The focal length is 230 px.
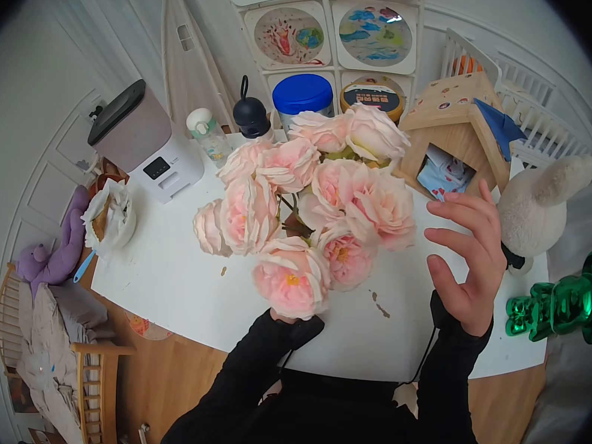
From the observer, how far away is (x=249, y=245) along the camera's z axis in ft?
0.646

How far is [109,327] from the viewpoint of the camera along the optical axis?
1298 millimetres

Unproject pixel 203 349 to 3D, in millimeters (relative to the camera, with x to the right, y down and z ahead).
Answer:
(-558, 773, 1159)

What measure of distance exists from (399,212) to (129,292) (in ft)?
2.294

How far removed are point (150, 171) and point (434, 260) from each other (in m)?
0.615

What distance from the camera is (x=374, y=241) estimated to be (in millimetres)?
180

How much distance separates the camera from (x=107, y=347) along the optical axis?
3.471ft

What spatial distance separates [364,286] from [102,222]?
67.9 centimetres

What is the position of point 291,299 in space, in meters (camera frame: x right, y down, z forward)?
(-0.004, 0.074, 0.213)

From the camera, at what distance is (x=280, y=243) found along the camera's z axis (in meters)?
0.195

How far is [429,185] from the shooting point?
0.413 meters

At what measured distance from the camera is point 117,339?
1.225 meters

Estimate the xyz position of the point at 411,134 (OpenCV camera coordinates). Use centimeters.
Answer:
(22.1, -17.1, 37.8)

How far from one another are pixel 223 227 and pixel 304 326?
0.210 m

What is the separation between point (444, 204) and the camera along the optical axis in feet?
0.486

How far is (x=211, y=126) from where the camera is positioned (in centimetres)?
48.7
